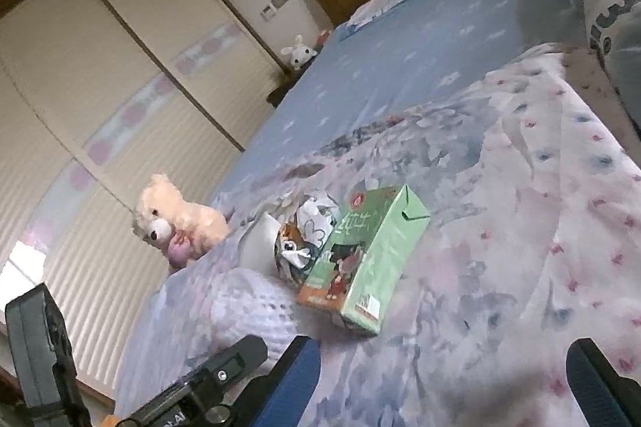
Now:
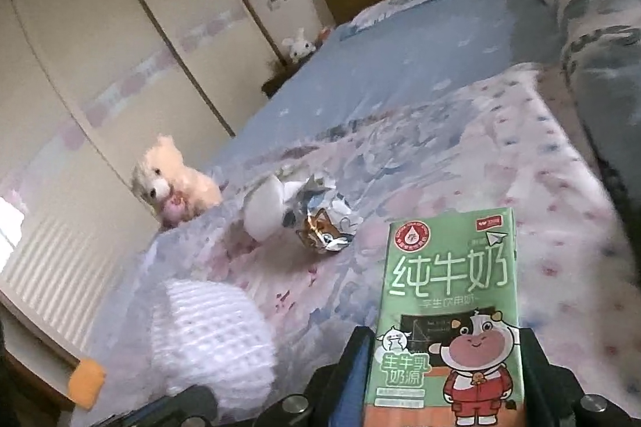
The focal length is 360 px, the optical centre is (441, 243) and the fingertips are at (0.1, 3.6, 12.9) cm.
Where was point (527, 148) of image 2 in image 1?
[570, 163]
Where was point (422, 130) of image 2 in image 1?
[431, 143]
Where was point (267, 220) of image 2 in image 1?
[261, 268]
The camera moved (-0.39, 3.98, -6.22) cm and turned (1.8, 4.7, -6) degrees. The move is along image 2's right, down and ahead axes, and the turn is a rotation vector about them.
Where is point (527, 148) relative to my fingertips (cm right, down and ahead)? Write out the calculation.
Match in image 1: (570, 163)
Lens distortion: small
Without the rotation = (570, 163) rotated by (-1.8, -4.7, 6) degrees = (544, 189)
Shift in y = 189 - 148 = 41 px
Pixels from centre = 189 - 243 = -54 px
Depth = (focal length * move down - pixels from centre * move ahead) / shift = (360 * 3.98 - (-54) * (-6.22)) / 41 = (1432.8 - 335.88) / 41 = 1096.92 / 41 = 26.8 cm
Right of the camera ≈ 6.8 cm
Down from the camera ≈ -7.5 cm
From the fingertips = (right, down, depth) - fingertips = (6.8, -7.5, 26.8) - (0.1, 3.6, 12.9) = (6.7, -11.1, 13.9) cm
Between the fingers? no
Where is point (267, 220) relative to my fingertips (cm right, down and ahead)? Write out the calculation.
Match in image 1: (261, 268)
Lens distortion: large, but it has little effect on this depth
Without the rotation = (261, 268) rotated by (-1.8, -4.7, 6) degrees = (220, 259)
Shift in x = 220 - 267 = -47 px
Pixels from centre = 220 - 441 = -221 px
Depth = (focal length * move right - pixels from centre * move ahead) / shift = (360 * (-0.39) - (-221) * (-6.22)) / (-47) = (-140.4 - 1374.62) / (-47) = -1515.02 / (-47) = 32.2 cm
Right of the camera ≈ -17.1 cm
Down from the camera ≈ -2.3 cm
From the fingertips = (right, down, depth) - fingertips = (-17.1, -2.3, 32.2) - (0.1, 3.6, 12.9) = (-17.2, -5.9, 19.3) cm
Between the fingers? no
